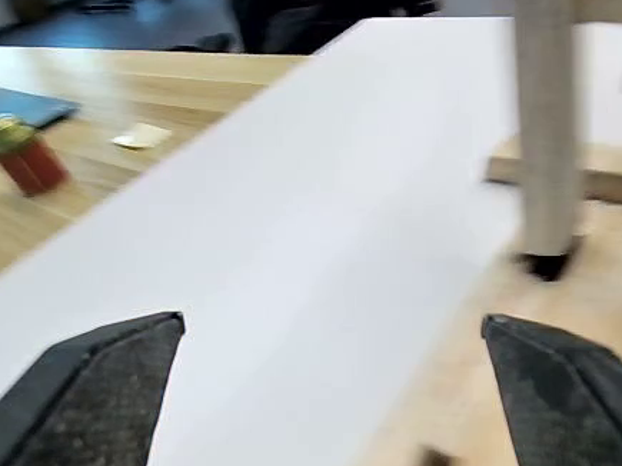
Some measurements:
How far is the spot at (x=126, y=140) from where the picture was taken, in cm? Roughly 52.3 centimeters from the viewpoint.
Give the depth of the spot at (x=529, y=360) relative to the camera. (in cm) The spot at (x=529, y=360) sits about 7.4 centimeters away.
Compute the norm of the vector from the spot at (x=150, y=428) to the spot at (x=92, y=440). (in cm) They're about 2.0 centimeters apart.
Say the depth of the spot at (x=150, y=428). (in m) Looks like 0.081 meters.
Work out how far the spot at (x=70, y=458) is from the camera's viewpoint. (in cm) About 5.7 centimeters from the camera.
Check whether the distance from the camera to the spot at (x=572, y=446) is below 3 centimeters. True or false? false
